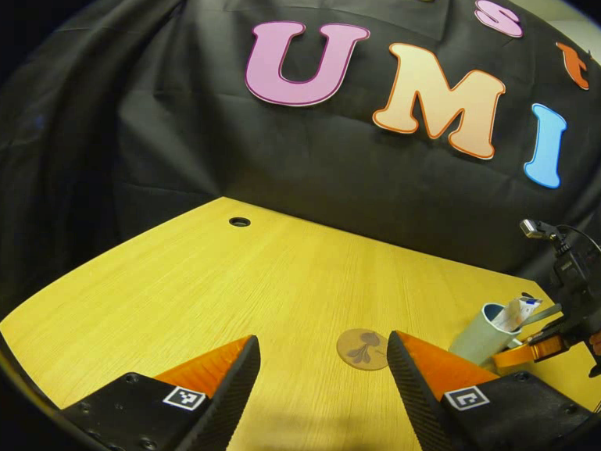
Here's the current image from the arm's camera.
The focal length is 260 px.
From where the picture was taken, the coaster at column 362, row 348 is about 0.290 meters away.
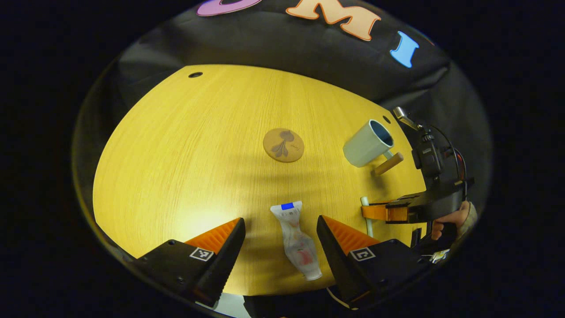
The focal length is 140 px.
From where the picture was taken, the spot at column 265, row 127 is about 0.276 meters away.
